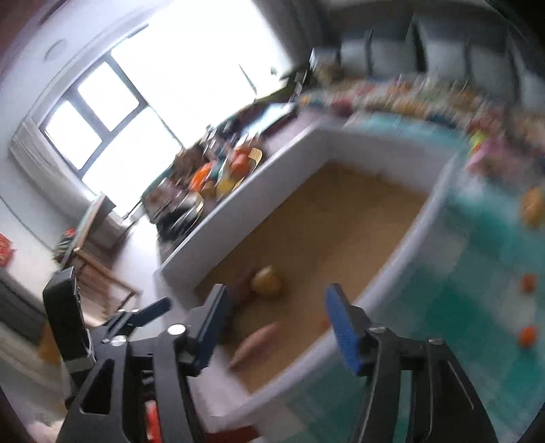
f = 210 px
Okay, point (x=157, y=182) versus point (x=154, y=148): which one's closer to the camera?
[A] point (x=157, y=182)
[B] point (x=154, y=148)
[A]
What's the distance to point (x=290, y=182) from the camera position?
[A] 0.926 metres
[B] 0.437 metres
[B]
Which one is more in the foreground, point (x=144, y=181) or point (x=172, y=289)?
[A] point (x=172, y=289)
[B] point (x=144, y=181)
[A]
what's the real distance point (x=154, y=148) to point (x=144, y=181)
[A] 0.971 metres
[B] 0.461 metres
[B]
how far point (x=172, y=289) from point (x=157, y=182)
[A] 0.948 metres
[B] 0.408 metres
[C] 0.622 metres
[A]
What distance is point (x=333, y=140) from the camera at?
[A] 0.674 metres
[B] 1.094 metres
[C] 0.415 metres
[C]
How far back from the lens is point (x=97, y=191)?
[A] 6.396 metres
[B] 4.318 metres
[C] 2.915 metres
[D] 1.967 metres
[D]
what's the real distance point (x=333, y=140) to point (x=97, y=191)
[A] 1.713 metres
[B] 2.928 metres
[B]
